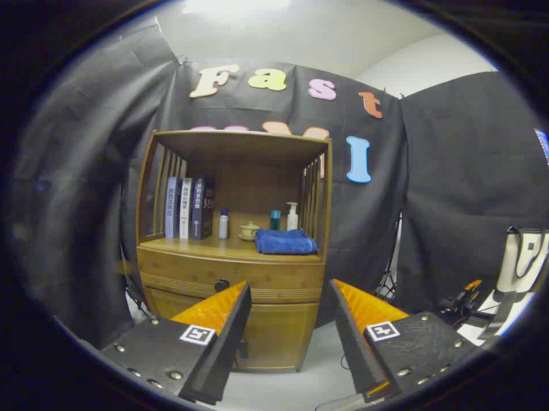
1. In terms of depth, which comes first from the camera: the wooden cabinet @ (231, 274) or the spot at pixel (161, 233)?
The wooden cabinet @ (231, 274).
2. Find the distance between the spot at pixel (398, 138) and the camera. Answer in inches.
38.0 inches.
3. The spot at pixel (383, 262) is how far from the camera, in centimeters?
102.3 centimeters.
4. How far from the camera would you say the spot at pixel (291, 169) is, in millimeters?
858 millimeters.
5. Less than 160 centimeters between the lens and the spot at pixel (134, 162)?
Yes.
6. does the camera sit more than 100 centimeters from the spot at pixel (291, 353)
No.
